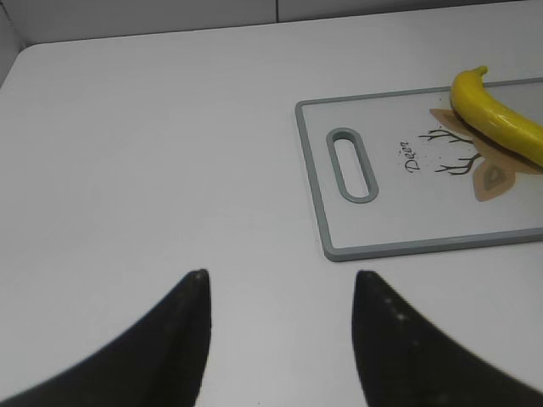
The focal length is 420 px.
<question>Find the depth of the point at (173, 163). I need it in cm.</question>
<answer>~46.7 centimetres</answer>
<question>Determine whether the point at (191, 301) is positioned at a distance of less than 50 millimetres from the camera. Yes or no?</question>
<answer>no</answer>
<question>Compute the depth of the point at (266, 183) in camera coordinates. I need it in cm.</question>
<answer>~44.2 centimetres</answer>
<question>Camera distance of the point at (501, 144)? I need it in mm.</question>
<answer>~443 millimetres</answer>
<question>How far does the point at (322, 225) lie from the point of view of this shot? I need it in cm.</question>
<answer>~39.8 centimetres</answer>
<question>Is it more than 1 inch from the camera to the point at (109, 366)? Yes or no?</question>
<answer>yes</answer>
